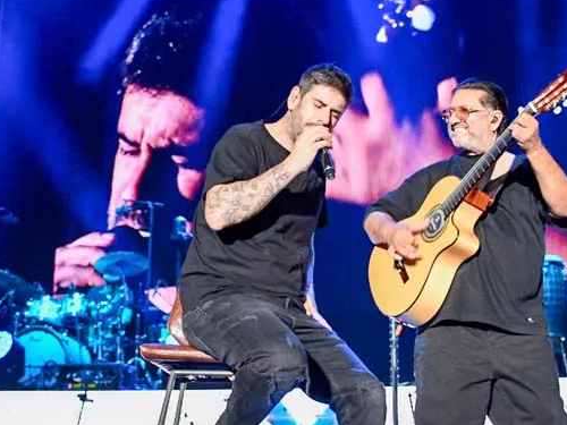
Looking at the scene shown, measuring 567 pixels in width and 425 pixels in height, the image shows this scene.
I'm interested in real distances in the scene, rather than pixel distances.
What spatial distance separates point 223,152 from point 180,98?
24.8 ft

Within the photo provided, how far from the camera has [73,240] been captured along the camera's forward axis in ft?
34.4

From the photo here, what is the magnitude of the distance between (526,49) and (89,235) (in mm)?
4768

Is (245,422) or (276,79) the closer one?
(245,422)

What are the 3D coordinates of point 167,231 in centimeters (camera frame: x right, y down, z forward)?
(-113, 19, 1007)

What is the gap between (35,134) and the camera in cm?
1061

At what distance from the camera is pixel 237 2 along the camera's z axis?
408 inches

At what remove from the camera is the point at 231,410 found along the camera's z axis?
9.19 ft

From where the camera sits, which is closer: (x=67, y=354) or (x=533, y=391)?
(x=533, y=391)

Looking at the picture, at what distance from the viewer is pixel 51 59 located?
10706 mm

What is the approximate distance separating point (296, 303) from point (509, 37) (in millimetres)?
7134

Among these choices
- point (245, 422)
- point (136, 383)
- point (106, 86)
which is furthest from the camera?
point (106, 86)

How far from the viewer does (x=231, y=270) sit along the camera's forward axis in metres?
2.99

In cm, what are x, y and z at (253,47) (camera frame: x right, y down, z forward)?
(-30, -169, 1028)

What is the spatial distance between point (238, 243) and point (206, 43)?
25.1 ft

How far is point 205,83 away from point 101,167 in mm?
1390

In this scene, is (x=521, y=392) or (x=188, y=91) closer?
(x=521, y=392)

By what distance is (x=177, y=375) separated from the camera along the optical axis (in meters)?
3.09

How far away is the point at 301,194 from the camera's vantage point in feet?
10.1

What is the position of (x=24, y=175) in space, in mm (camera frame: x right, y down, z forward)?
(-2629, -386, 10573)

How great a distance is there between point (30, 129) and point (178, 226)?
2067mm

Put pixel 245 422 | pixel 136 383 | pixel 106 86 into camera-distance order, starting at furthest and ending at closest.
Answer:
pixel 106 86
pixel 136 383
pixel 245 422

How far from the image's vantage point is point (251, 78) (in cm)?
1021
